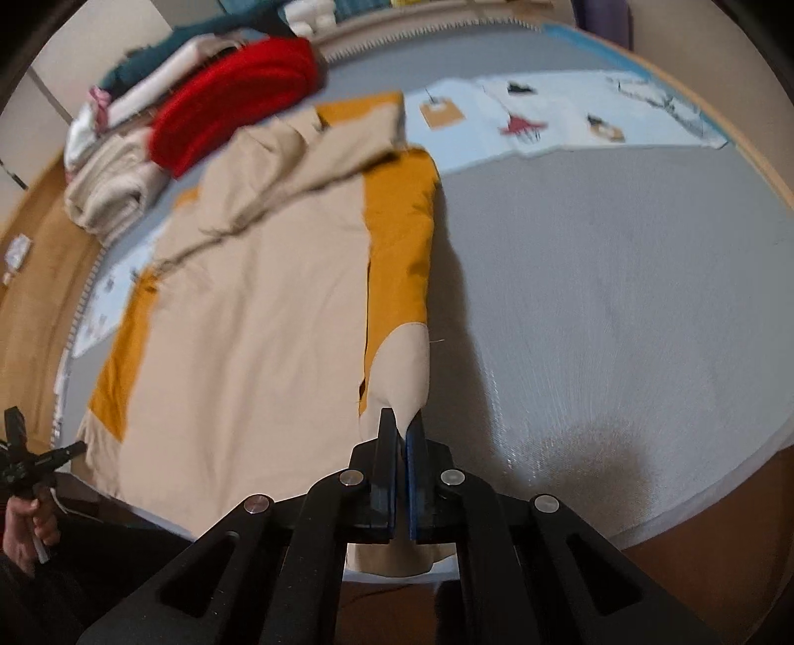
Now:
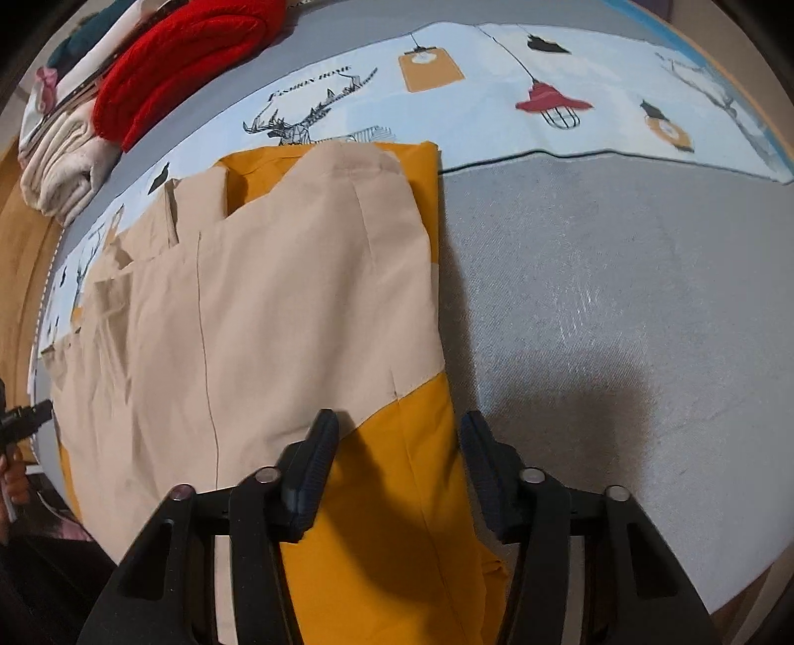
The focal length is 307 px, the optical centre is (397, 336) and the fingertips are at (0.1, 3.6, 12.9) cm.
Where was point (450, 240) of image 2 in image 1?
[451, 222]
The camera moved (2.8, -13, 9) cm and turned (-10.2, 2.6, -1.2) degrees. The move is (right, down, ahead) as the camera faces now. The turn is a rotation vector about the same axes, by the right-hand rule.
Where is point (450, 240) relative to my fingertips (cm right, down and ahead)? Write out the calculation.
Match in image 1: (451, 222)
Lens distortion: too large to triangulate
Depth by eye ≈ 17.7 cm
Right of the camera ≈ 3.2 cm
Down from the camera ≈ -5.8 cm
From the fingertips = (right, down, depth) - fingertips = (3.2, -5.8, 17.7) - (0.1, 3.6, 12.9) = (3.1, -9.4, 4.8) cm
Between the fingers? no
